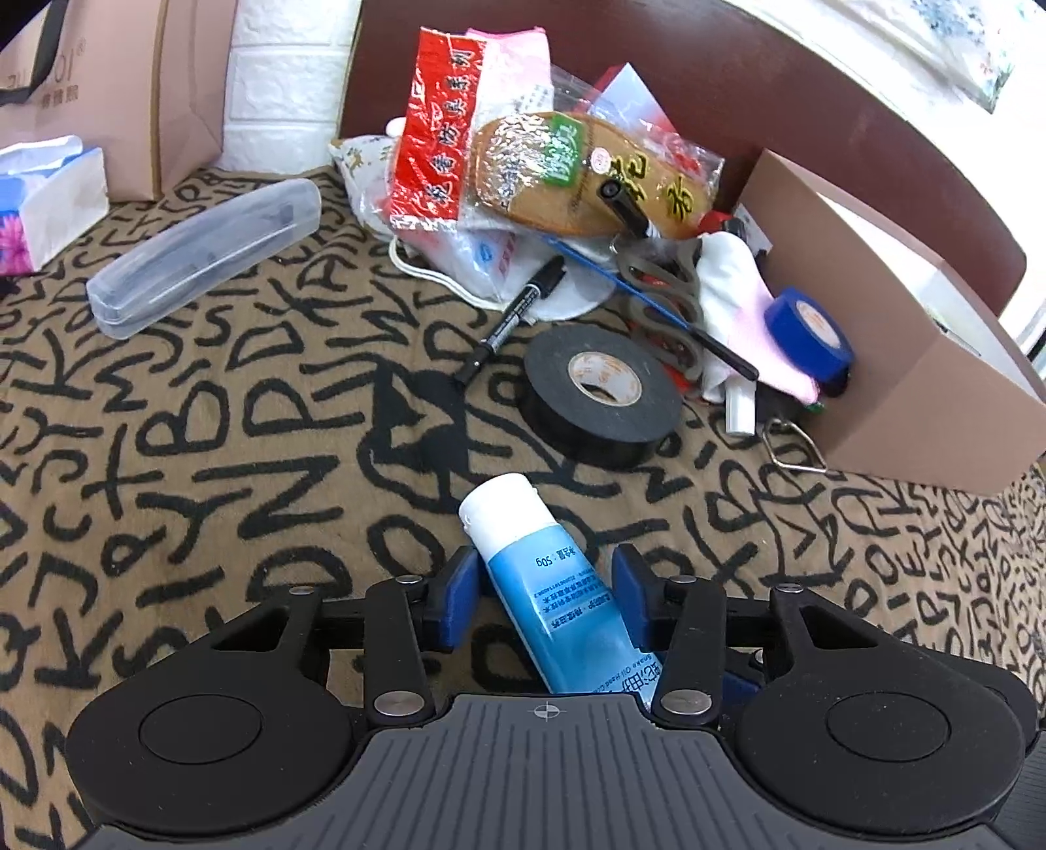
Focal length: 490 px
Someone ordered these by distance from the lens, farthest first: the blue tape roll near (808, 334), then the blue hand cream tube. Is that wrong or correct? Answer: Correct
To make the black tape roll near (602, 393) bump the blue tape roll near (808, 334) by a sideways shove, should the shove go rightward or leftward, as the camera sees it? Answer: Rightward
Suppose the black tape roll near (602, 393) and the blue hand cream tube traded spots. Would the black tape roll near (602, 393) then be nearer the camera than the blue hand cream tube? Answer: Yes
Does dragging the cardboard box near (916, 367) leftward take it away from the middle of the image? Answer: No
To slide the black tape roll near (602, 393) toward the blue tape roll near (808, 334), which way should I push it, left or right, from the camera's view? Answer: Right
